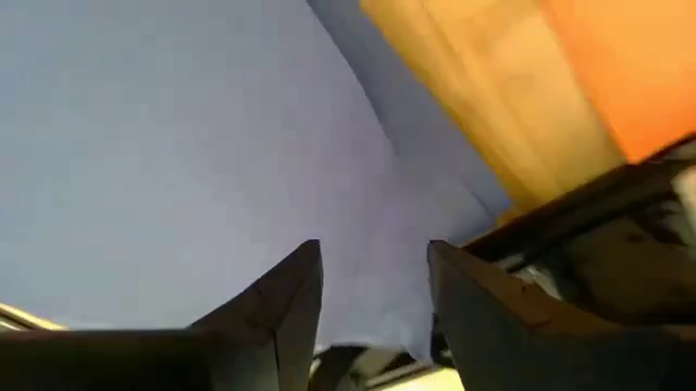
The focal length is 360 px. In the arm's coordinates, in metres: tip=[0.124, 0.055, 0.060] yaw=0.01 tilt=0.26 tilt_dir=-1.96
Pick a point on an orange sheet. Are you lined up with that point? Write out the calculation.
Orange sheet: pixel (626, 37)
Going straight down, the gripper lands at: (386, 140)
Error right in the image ~ 0.098 m
Error up in the image ~ 0.050 m
Image right, in the arm's axes = (cos(yaw), sin(yaw)) = (cos(0.01), sin(0.01)) = (1.000, 0.010)
Image up, in the arm's axes = (-sin(yaw), cos(yaw)) = (-0.010, 1.000)
Move = error right * image right + error up * image up = 0.098 * (1.000, 0.010) + 0.050 * (-0.010, 1.000) = (0.098, 0.051) m
New position = tip + move = (0.124, 0.055) + (0.098, 0.051) = (0.222, 0.106) m
Distance to move = sqrt(0.098**2 + 0.051**2) = 0.110 m
Lined up (within 0.02 m)? 0.110 >= 0.02, so no
